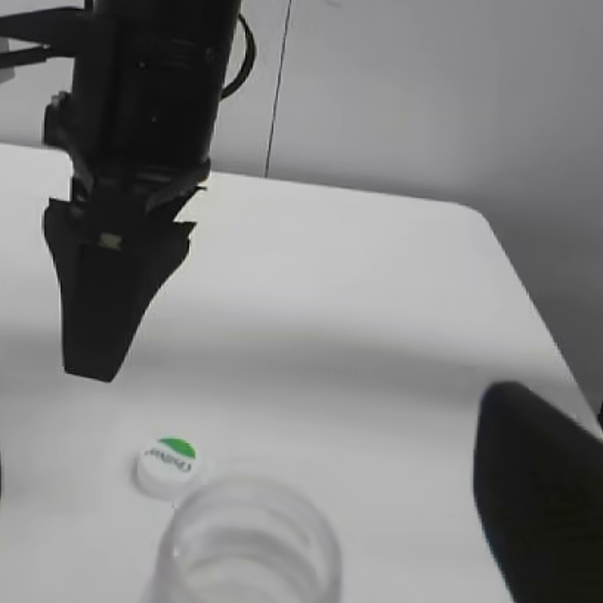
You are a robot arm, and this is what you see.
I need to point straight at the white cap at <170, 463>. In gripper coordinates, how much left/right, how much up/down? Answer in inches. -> 1.2 in to the left, 6.6 in down.
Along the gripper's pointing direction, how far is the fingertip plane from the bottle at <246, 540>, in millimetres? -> 157 mm.
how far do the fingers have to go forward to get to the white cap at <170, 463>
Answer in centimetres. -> 19.9 cm.
